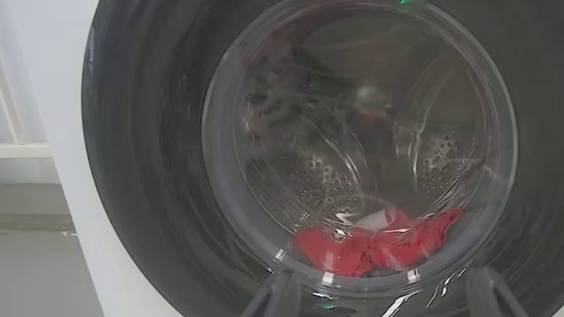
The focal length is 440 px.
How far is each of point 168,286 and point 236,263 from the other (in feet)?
0.236

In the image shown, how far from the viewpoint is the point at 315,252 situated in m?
0.514

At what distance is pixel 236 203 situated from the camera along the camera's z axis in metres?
0.492

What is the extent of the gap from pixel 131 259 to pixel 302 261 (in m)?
0.175

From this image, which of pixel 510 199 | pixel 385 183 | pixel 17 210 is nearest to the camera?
pixel 510 199

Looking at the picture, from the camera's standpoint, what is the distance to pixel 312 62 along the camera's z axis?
45.6 centimetres

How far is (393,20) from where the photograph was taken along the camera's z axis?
414 mm

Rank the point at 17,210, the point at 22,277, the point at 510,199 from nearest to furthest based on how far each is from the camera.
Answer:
the point at 510,199, the point at 22,277, the point at 17,210

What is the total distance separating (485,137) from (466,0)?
0.440 feet

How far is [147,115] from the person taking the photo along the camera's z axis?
440 millimetres

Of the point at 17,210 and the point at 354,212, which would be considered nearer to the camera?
the point at 354,212

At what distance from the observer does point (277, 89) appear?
1.546ft

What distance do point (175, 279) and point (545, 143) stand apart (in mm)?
388

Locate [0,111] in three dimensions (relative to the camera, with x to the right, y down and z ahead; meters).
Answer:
(-0.834, -0.129, 1.548)

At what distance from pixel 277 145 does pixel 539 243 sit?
29.3 centimetres

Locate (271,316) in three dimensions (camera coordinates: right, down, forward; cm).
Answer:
(-0.3, 3.2, 8.6)

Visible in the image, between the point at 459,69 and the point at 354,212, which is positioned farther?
the point at 354,212

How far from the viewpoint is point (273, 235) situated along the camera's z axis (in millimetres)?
509

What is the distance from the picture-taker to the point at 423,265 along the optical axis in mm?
465

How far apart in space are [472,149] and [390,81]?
0.360 ft

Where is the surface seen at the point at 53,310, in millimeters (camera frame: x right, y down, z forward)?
(-544, 367, 1124)

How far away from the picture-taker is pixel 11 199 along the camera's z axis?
163.9 cm
